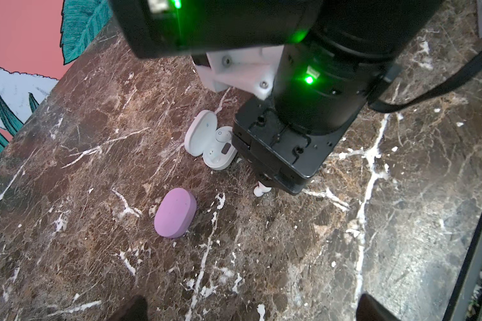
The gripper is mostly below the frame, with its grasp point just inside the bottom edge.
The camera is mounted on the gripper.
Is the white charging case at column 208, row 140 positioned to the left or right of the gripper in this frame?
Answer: left
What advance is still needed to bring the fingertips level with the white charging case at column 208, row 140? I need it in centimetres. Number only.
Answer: 23
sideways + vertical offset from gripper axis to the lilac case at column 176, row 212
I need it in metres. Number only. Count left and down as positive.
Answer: +0.09, +0.06
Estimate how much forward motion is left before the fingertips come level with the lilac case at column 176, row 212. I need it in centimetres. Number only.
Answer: 16
